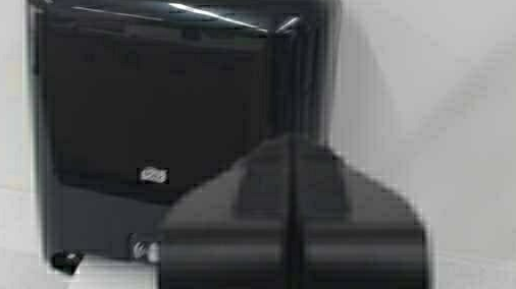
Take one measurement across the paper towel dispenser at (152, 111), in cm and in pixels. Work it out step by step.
Real size ~ 29.7 cm
Endpoints: (33, 114), (329, 109)
Size in the image = sqrt((329 - 33)**2 + (114 - 109)**2) = 296 px
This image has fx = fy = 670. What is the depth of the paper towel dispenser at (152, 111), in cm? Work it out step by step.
Depth = focal length * real size / size in the image = 670 * 29.7 / 296 = 67.2 cm
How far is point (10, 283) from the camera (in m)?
0.88
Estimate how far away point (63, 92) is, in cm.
65.6
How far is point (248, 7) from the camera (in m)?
0.61
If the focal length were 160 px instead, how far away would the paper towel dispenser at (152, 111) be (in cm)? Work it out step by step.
Depth = focal length * real size / size in the image = 160 * 29.7 / 296 = 16.1 cm
